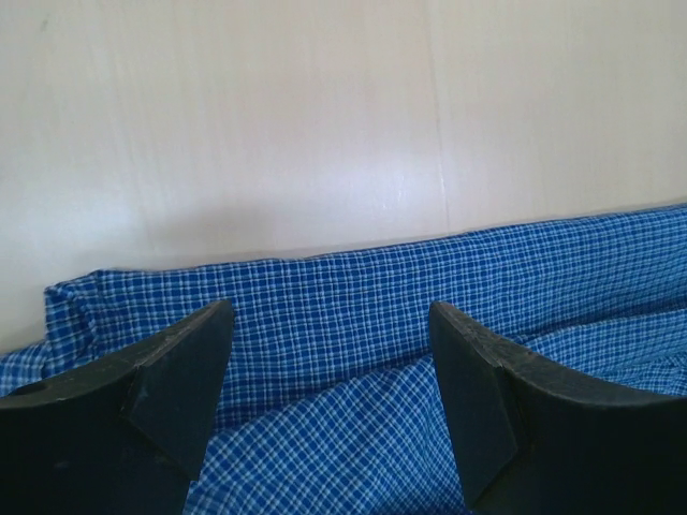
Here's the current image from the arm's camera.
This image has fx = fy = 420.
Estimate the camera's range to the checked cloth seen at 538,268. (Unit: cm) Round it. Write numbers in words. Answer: Twenty-nine centimetres.
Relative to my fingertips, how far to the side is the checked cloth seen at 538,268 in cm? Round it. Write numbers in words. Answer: Right by fourteen centimetres.
